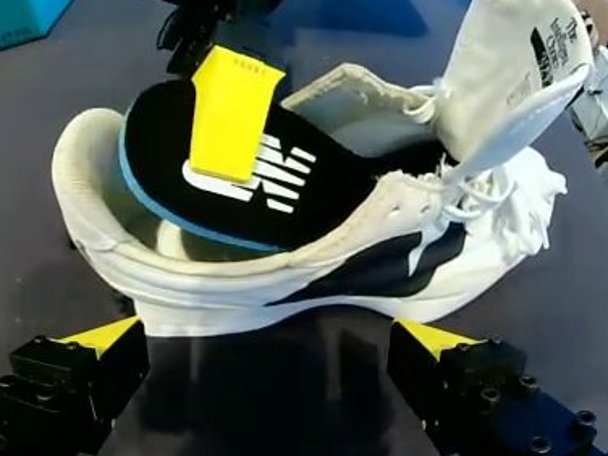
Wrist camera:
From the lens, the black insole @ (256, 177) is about 11 cm away.
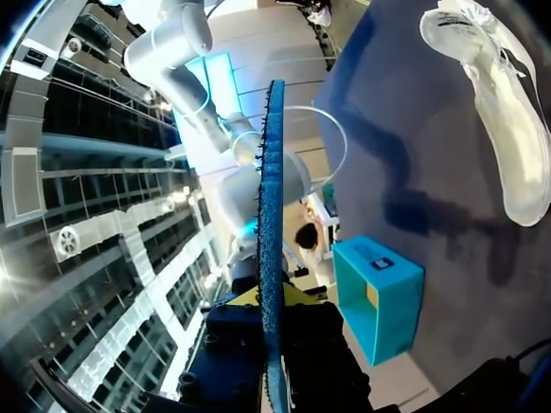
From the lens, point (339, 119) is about 70 cm away.
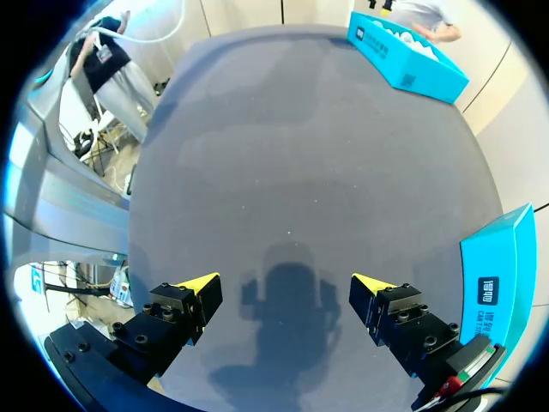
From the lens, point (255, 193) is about 26 cm away.
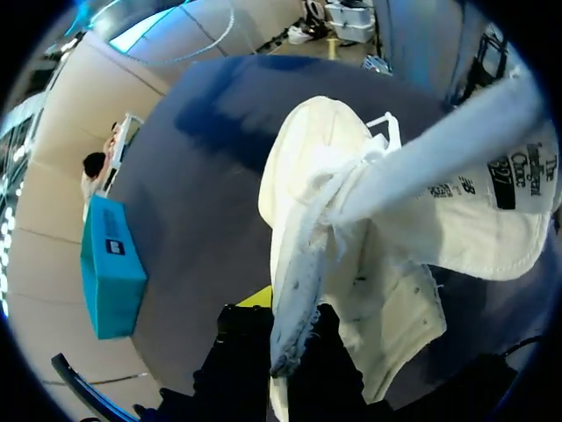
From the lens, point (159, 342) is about 30 cm away.
